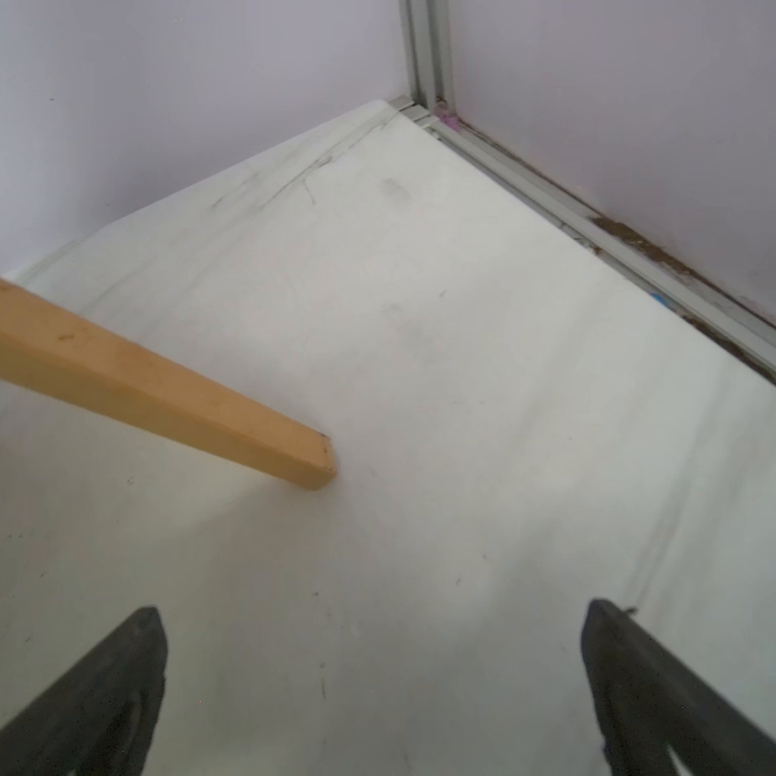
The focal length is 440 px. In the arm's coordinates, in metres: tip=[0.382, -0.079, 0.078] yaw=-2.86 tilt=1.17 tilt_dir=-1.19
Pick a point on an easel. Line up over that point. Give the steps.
Easel: pixel (90, 355)
Spot straight below the gripper: (410, 676)
Error right in the picture ~ -0.068 m
Error up in the picture ~ 0.054 m
Picture right, in the arm's axes = (cos(yaw), sin(yaw)) = (cos(-2.86), sin(-2.86)) = (-0.961, -0.278)
Picture up, in the arm's axes = (-sin(yaw), cos(yaw)) = (0.278, -0.961)
Move = error right * picture right + error up * picture up = -0.068 * (-0.961, -0.278) + 0.054 * (0.278, -0.961) = (0.080, -0.033) m
New position = tip + move = (0.382, -0.079) + (0.080, -0.033) = (0.462, -0.112) m
Distance to move = sqrt(0.080**2 + (-0.033)**2) = 0.087 m
Lined up to begin with (within 0.02 m)? 0.087 >= 0.02, so no
